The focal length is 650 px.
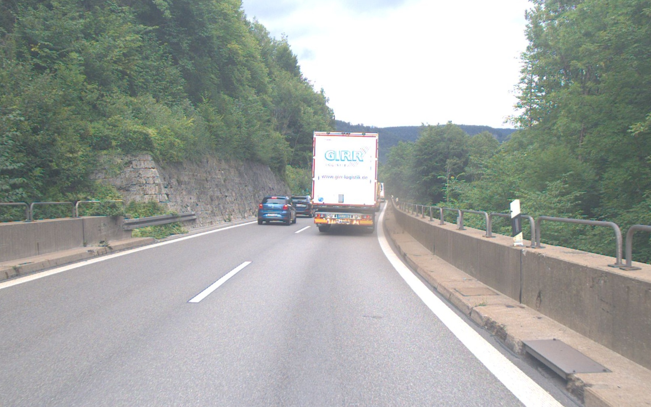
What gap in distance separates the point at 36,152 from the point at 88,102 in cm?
462

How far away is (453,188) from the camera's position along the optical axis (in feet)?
186

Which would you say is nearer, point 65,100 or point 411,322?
point 411,322

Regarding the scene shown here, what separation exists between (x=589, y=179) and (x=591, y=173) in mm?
3881

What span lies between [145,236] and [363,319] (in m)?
15.5

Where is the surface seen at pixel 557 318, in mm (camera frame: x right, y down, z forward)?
(2677, 1262, 7564)

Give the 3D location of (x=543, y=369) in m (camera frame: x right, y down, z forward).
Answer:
(2.03, 1.46, 6.08)

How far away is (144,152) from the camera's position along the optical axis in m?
26.1

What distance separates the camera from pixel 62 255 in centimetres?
1447

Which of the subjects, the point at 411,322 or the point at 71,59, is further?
the point at 71,59

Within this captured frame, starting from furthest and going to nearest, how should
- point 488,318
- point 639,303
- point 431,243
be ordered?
point 431,243 > point 488,318 > point 639,303

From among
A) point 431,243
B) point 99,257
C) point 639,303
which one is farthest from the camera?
point 431,243

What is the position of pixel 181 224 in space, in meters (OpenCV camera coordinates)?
(-5.83, 0.79, 26.20)

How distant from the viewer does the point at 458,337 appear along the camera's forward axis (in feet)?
24.3

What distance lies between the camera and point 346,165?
2491cm

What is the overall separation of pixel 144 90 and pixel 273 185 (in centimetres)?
2373

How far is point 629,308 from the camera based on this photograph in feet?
19.0

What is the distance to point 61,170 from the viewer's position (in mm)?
22464

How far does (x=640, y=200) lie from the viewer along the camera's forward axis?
26120 millimetres

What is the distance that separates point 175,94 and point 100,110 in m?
7.13

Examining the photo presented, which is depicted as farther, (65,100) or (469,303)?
(65,100)

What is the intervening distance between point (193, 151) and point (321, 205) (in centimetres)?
1042

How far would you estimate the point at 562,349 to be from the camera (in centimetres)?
620
